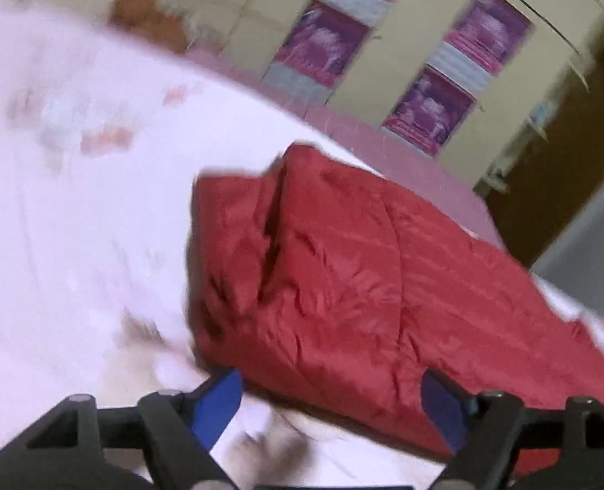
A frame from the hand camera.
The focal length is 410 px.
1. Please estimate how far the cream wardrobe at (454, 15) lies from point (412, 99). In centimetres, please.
60.3 centimetres.
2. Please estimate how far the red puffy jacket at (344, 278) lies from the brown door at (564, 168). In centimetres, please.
343.4 centimetres.
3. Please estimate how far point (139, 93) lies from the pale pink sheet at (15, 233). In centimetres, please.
22.9 centimetres.
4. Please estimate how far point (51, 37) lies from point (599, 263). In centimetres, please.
356.3 centimetres.
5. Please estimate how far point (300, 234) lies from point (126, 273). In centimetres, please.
11.1 centimetres.
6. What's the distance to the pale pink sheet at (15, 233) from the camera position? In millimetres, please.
172 millimetres.
